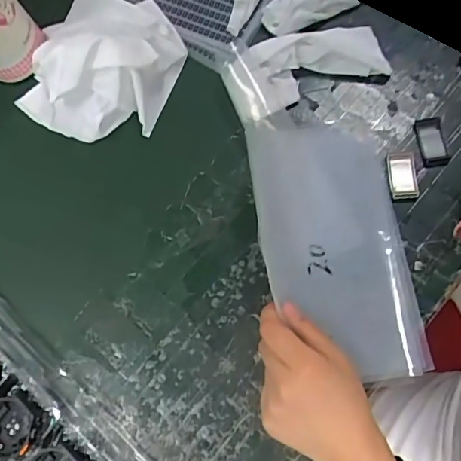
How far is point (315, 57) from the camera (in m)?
0.476
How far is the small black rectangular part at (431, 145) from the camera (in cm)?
45.6
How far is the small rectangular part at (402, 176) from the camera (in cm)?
45.0
